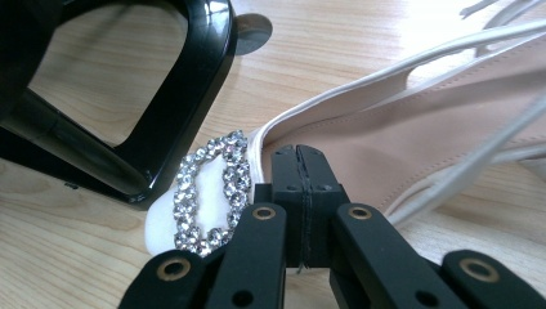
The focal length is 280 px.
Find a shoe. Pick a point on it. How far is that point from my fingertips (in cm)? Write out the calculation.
Where the fingertips would meet: at (294, 175), depth: about 11.2 cm
Shoe: at (408, 142), depth: about 14.2 cm
Ahead = object depth - fingertip depth = 14.2 - 11.2 = 3.0 cm
Right of the fingertips: about 6.1 cm
Down from the fingertips: about -1.5 cm
Total distance = sqrt(ahead^2 + right^2 + down^2) = sqrt(3.0^2 + 6.1^2 + (-1.5)^2) = 7.0 cm
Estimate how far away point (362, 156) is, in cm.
14.6
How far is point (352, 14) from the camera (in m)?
0.21
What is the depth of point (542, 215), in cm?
12.5
